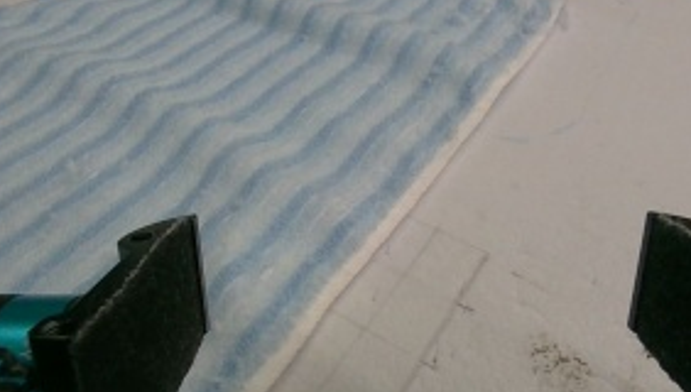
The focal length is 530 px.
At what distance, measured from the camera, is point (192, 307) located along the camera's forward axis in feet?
0.328

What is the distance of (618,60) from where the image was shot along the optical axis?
0.269 meters

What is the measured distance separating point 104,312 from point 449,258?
0.129m

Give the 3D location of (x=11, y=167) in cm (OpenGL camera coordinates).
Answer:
(-13.0, 1.1, -21.2)

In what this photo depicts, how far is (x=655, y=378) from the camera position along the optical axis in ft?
0.488

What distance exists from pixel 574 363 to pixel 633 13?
0.237 metres

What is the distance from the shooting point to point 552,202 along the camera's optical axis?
19.9 centimetres

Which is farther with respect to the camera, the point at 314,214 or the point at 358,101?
the point at 358,101

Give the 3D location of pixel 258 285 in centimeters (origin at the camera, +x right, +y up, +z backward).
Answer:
(-2.8, -2.9, -17.1)

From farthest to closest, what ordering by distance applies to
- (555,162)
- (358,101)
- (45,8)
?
(45,8), (358,101), (555,162)

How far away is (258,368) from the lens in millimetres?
151

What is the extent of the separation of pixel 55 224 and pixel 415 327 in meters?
0.130

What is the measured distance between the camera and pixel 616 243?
18.4cm

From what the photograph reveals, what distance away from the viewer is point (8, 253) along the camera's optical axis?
18.2cm

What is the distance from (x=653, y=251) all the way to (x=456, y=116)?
152mm

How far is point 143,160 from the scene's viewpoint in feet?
0.698

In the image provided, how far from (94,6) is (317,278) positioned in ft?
0.754

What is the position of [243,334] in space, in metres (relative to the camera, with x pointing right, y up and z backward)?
(-0.030, -0.041, -0.158)

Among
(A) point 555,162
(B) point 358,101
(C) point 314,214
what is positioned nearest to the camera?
(C) point 314,214

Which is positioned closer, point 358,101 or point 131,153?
point 131,153

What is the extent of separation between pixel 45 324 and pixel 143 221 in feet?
0.415

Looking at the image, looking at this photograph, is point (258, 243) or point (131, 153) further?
point (131, 153)

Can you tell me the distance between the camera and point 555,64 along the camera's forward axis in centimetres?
26.6
